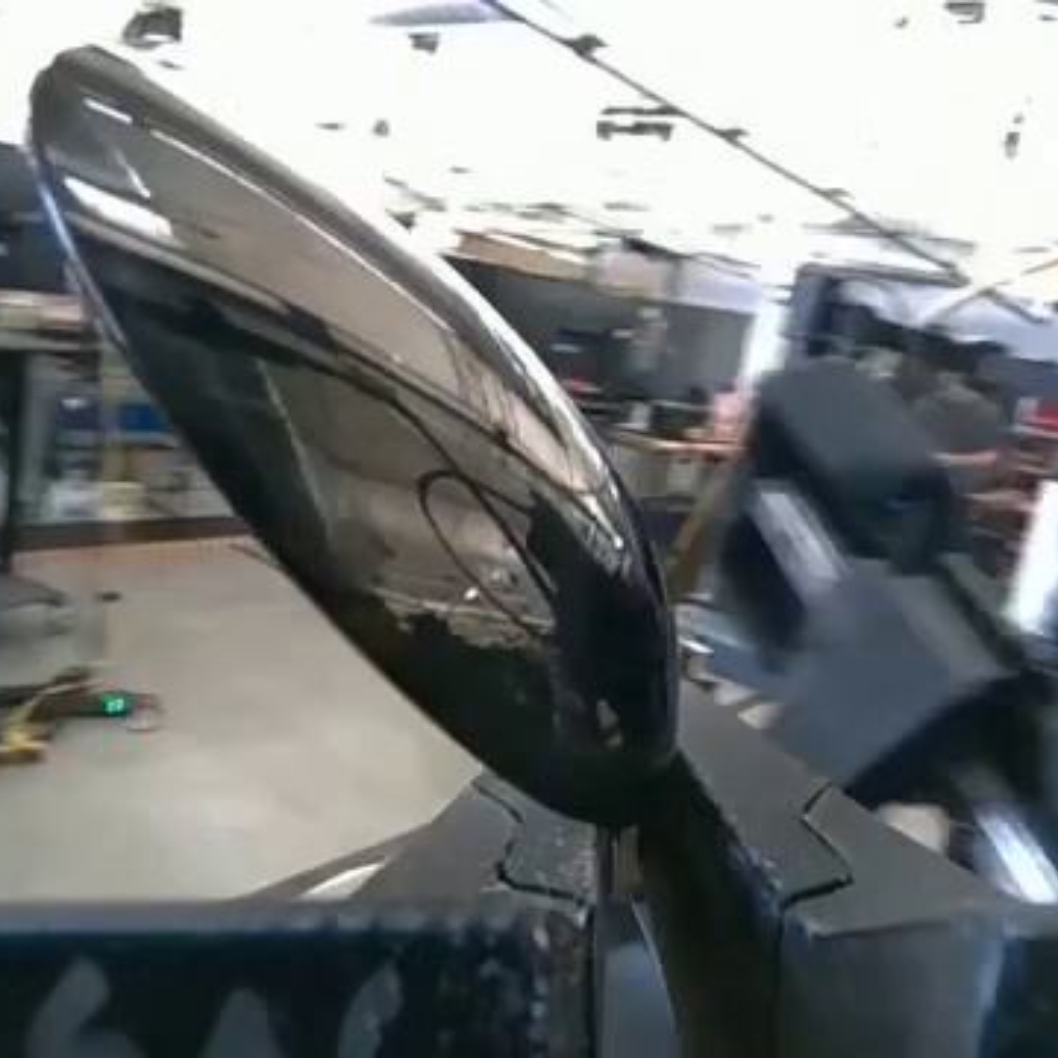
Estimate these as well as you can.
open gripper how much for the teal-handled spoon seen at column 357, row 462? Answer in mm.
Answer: I'd estimate 25 millimetres.
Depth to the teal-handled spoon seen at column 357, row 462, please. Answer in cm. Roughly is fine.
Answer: Depth: 7 centimetres.
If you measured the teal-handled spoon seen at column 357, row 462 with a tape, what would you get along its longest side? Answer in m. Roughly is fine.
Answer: I'd put the teal-handled spoon seen at column 357, row 462 at 0.07 metres.
